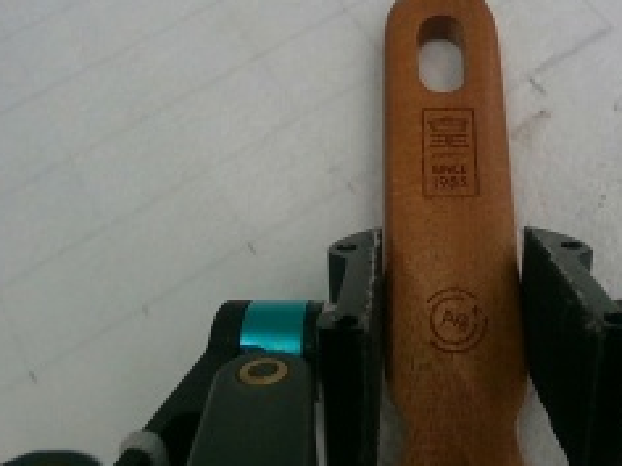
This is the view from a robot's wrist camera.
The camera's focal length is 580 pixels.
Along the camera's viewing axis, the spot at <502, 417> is 8.9 cm out.
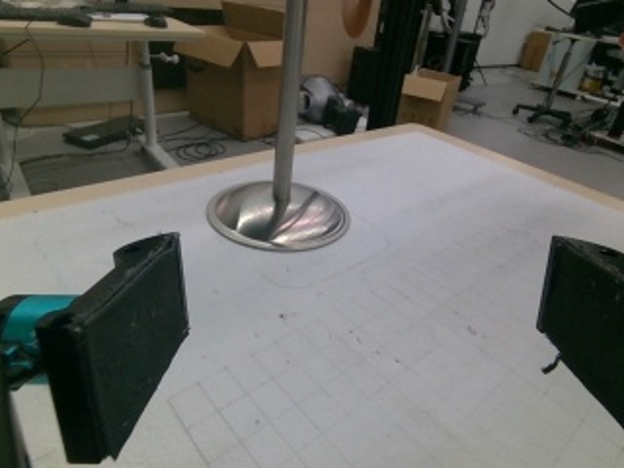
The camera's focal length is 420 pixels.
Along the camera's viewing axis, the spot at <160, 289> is 7.8 cm out.
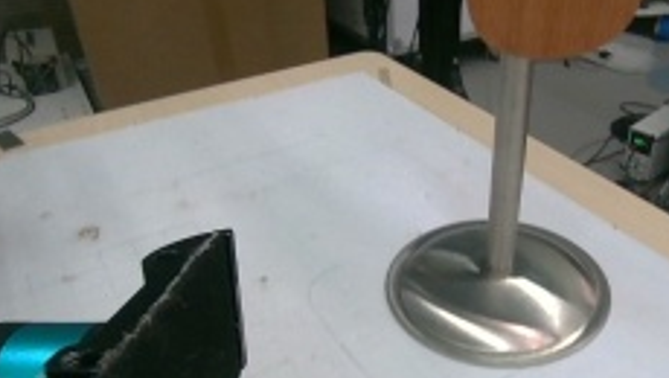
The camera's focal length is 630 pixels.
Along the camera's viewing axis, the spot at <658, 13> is 256.9 cm out.
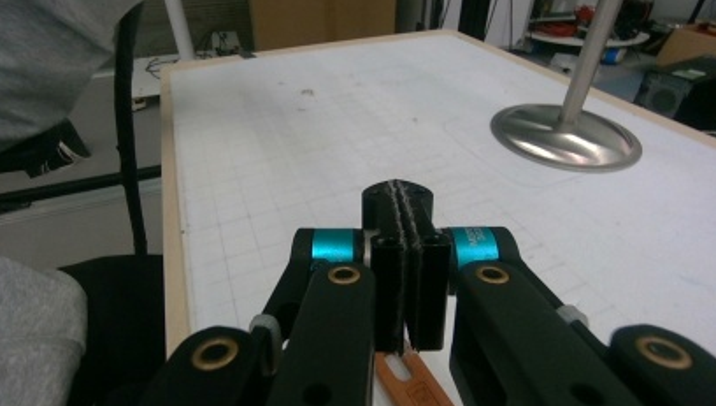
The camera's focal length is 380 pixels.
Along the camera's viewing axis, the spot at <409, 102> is 47.8 cm out.
